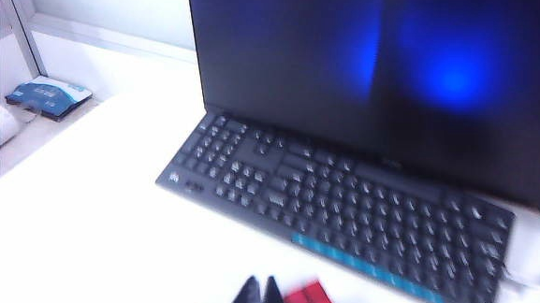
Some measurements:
Input: How wide is the keyboard at (422, 237) from the gripper's point of view?
Output: 13.7 cm, roughly.
Input: I want to know how far the keyboard at (422, 237) is from the camera.
Output: The camera is 49.5 cm from the keyboard at (422, 237).
Input: what length is the keyboard at (422, 237)
Output: I'd guess 44.0 cm.
